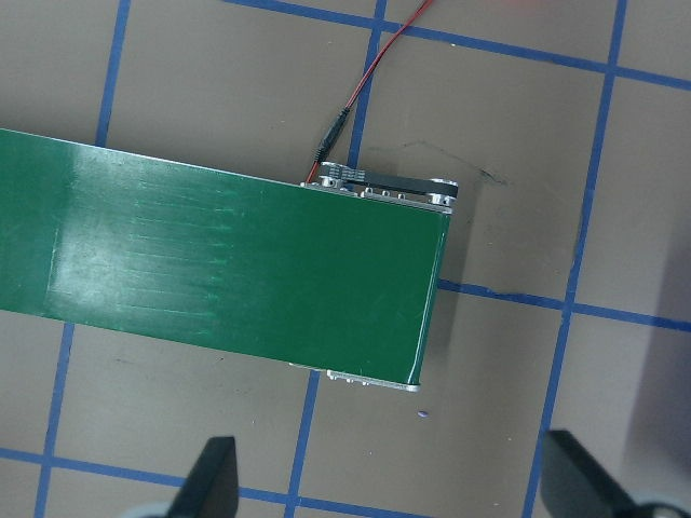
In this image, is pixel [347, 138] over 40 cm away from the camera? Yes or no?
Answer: yes
